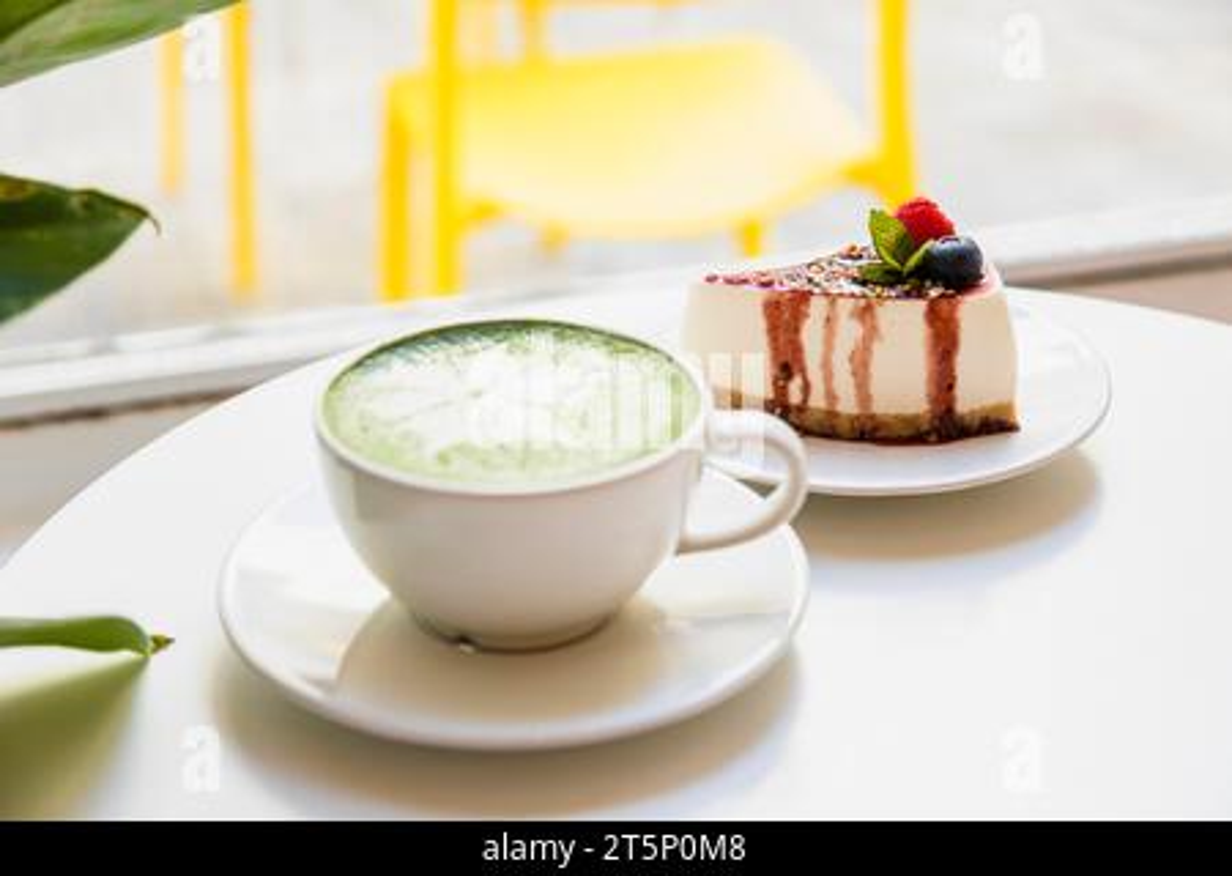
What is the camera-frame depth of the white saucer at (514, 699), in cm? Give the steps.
Edge pixels: (218, 595), (788, 651)
Real size across the view ≈ 15.6 cm
Size in the image = sqrt((788 - 218)^2 + (651 - 595)^2) = 573 px
Focal length ≈ 2980 px
Depth = focal length * real size / size in the image = 2980 * 15.6 / 573 = 81.1 cm
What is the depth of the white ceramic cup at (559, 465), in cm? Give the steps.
Edge pixels: (326, 484), (807, 484)
Real size across the view ≈ 12.7 cm
Size in the image = 807 - 326 = 481 px
Depth = focal length * real size / size in the image = 2980 * 12.7 / 481 = 78.7 cm
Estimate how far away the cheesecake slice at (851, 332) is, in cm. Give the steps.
Edge pixels: (686, 347), (1017, 349)
Real size across the view ≈ 10.5 cm
Size in the image = sqrt((1017 - 686)^2 + (349 - 347)^2) = 331 px
Depth = focal length * real size / size in the image = 2980 * 10.5 / 331 = 94.5 cm
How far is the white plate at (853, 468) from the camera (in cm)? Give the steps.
Edge pixels: (749, 481), (1071, 327)
Real size across the view ≈ 11.0 cm
Size in the image = sqrt((1071 - 749)^2 + (481 - 327)^2) = 357 px
Depth = focal length * real size / size in the image = 2980 * 11.0 / 357 = 91.8 cm
